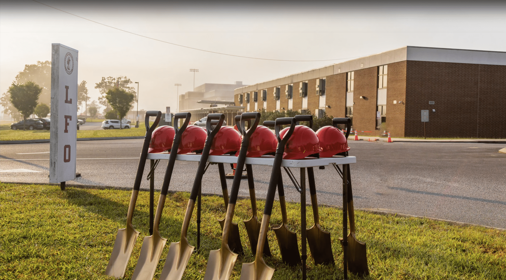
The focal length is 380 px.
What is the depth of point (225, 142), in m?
3.154
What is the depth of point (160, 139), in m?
3.498
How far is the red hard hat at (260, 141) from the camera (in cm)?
292.2
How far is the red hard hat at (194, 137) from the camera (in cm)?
334.8
